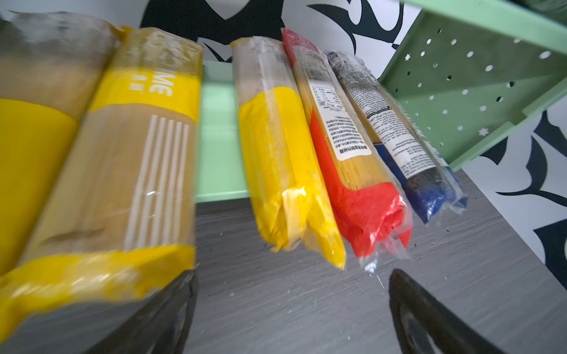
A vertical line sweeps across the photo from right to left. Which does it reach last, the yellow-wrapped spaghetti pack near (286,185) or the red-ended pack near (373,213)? The yellow-wrapped spaghetti pack
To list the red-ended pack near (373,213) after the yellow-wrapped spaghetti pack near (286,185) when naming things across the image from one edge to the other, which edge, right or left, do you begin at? Left
